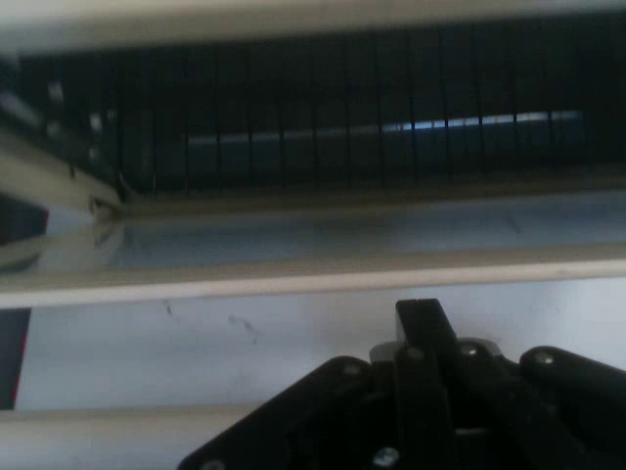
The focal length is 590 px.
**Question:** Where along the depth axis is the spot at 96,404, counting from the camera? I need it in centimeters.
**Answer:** The depth is 45.0 centimeters.

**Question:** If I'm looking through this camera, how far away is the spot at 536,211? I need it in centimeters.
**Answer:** Around 44.9 centimeters.

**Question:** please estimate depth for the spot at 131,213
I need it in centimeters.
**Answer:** 46.1 centimeters, roughly.

